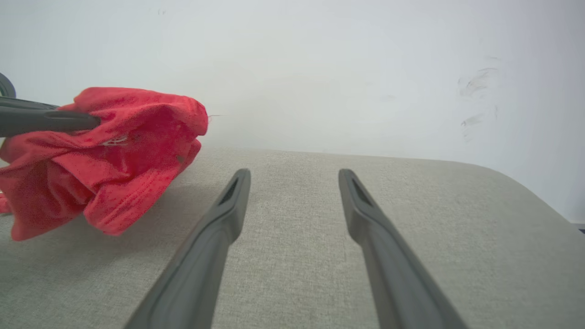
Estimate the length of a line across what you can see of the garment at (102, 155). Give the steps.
Physical size: about 12.0 cm
Edge pixels: (99, 87), (107, 233)
Size in the image = sqrt((107 - 99)^2 + (233 - 87)^2) = 146 px
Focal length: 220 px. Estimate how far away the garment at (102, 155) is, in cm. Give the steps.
Depth = focal length * physical size / size in the image = 220 * 12.0 / 146 = 18.1 cm
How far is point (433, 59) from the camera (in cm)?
48.1
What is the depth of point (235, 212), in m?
0.08
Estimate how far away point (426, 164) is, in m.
0.39
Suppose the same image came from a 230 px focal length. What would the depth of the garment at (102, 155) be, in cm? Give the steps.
Depth = focal length * physical size / size in the image = 230 * 12.0 / 146 = 18.9 cm
